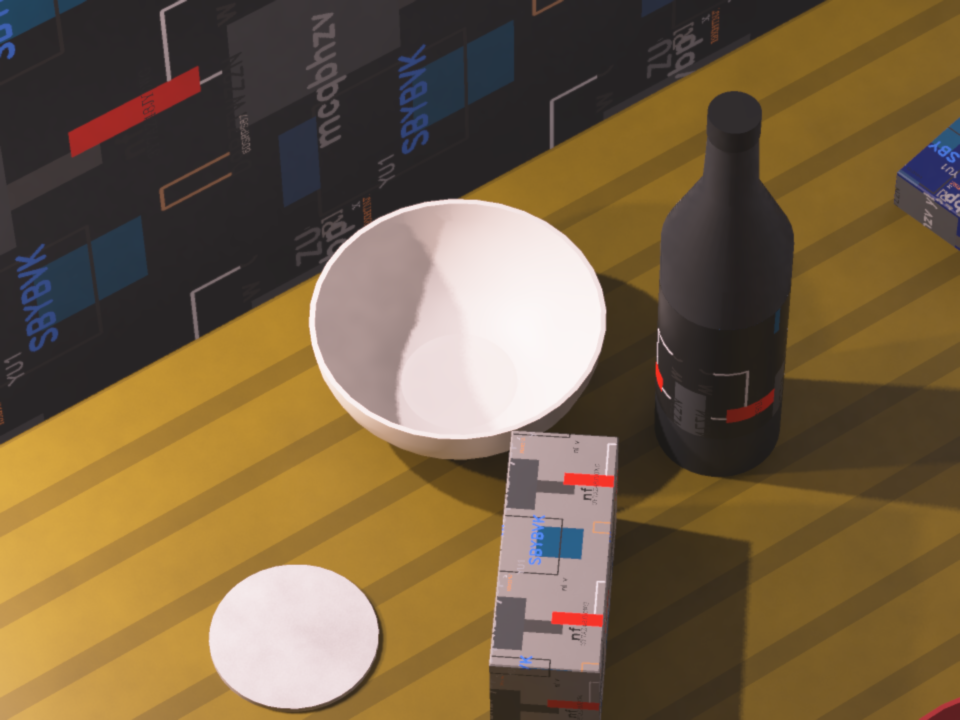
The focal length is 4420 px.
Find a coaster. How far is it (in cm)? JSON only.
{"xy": [293, 638], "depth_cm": 257.9}
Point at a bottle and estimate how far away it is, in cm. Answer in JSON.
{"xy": [723, 305], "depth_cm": 250.5}
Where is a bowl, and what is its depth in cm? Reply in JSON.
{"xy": [457, 327], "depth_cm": 270.7}
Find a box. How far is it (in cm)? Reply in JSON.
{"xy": [554, 578], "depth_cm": 250.4}
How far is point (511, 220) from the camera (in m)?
2.682
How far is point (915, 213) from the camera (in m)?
2.752
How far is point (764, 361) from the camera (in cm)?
256.3
